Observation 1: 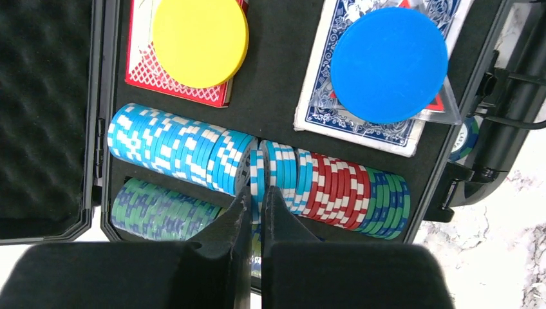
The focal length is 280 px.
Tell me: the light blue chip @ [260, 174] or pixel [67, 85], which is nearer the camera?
light blue chip @ [260, 174]
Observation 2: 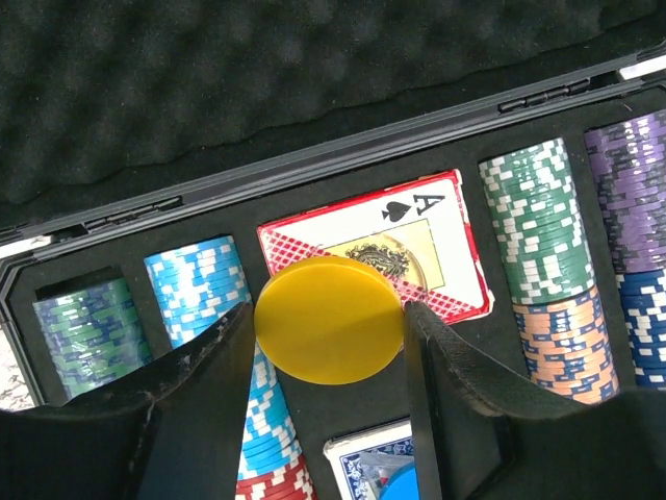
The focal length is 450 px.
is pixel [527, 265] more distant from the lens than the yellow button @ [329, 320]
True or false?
True.
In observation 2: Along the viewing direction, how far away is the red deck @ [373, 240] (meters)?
0.195
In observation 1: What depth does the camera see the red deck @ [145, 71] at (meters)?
0.163
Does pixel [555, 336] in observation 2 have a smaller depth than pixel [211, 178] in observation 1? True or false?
False.
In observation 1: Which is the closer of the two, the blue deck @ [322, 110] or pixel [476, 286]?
blue deck @ [322, 110]
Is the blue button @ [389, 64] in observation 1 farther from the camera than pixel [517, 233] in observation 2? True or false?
False.
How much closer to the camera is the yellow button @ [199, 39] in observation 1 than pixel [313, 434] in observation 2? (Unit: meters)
0.076
